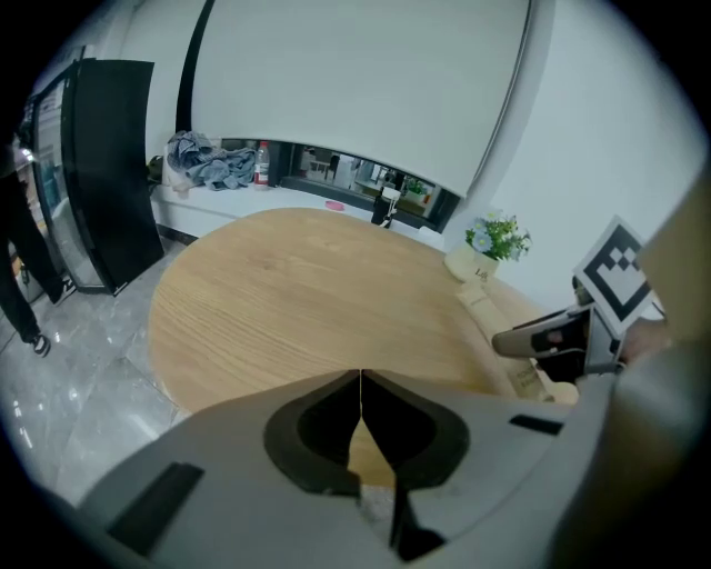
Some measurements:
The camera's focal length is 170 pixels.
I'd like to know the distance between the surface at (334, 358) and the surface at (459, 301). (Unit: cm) 25.2 cm
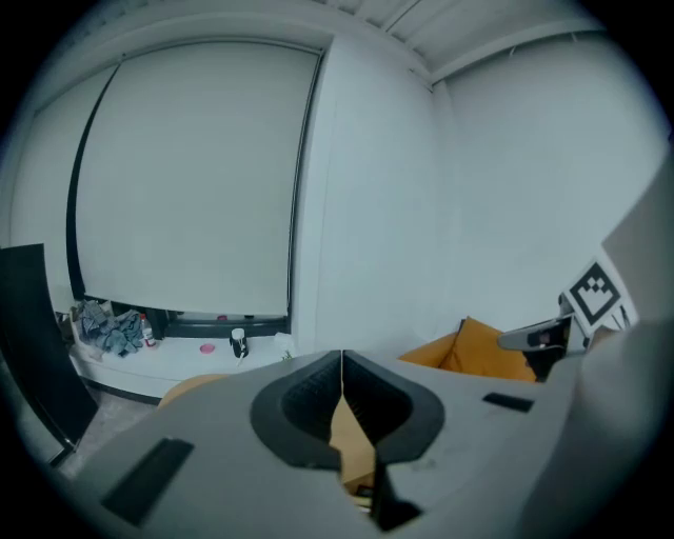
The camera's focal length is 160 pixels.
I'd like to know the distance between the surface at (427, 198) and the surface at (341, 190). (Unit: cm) 65.3 cm
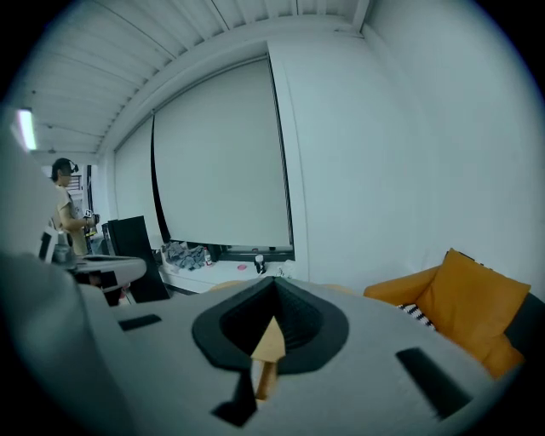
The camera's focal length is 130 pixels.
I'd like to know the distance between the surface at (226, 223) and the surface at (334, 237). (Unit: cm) 93.8 cm
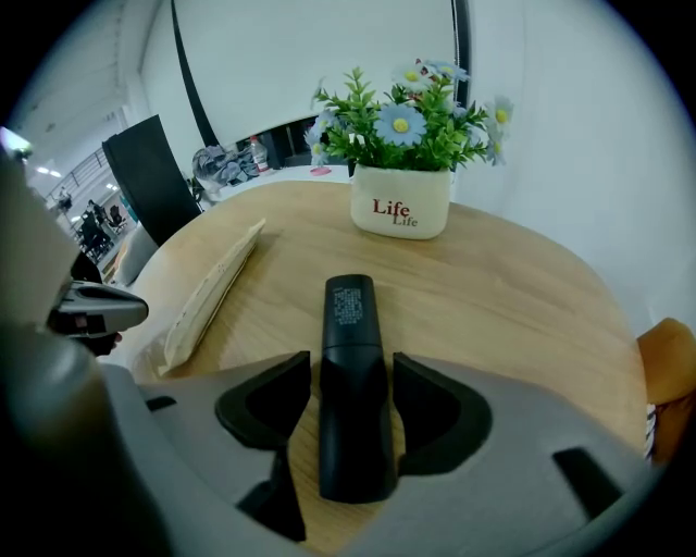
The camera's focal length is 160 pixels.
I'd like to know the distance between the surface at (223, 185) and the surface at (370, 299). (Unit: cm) 121.3 cm
